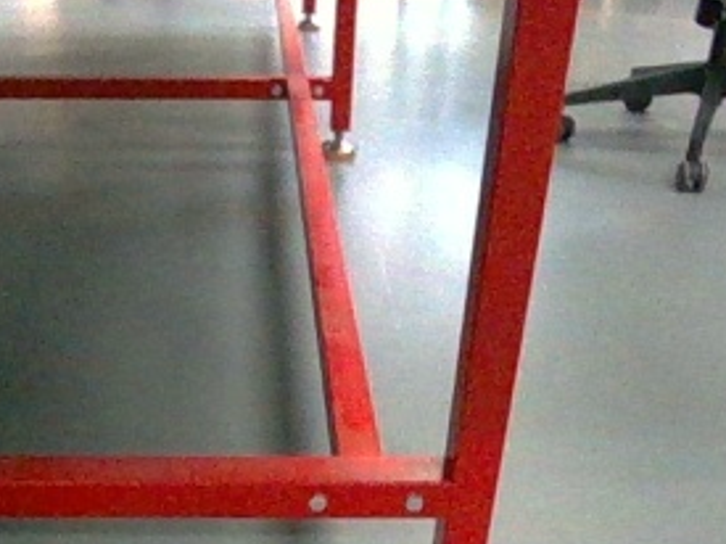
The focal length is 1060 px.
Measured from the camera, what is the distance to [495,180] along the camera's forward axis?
76.8 centimetres

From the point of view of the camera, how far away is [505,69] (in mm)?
750

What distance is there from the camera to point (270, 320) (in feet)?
4.815

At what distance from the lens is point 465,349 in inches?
33.04

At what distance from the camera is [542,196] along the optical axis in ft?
2.554

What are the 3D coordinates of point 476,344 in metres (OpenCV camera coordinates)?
(0.085, 0.057, 0.822)

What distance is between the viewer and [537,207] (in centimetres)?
78.1

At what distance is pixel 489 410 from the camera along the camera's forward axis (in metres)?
0.849

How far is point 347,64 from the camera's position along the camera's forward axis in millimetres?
2096

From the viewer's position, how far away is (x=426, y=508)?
88.7 cm
